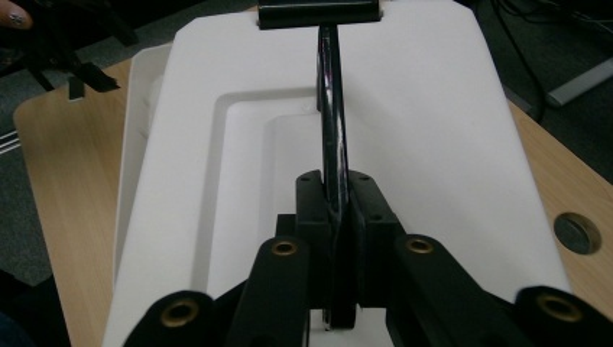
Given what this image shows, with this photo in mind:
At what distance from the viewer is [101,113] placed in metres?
0.440

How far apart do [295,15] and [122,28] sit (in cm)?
35.3

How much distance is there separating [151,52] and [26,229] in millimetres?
970

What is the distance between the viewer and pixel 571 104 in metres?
1.168

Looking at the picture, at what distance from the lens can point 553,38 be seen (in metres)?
1.343

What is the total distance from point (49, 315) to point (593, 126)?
1575mm

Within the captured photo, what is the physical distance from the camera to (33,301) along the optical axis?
1.305 feet

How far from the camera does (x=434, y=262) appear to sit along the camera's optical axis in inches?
2.54

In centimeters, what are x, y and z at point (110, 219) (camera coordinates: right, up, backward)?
(-23.1, -5.3, -37.1)

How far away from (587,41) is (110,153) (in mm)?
1801

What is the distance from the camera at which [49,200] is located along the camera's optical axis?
1.261 feet

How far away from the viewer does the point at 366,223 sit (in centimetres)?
7.5

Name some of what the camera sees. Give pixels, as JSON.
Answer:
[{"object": "black latch", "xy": [320, 13]}]

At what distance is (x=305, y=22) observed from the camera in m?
0.110

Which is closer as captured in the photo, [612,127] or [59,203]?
[59,203]

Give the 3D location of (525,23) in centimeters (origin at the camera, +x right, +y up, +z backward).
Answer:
(98.4, 67.3, -138.9)

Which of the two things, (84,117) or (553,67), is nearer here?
(84,117)

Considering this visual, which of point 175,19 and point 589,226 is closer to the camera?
point 589,226
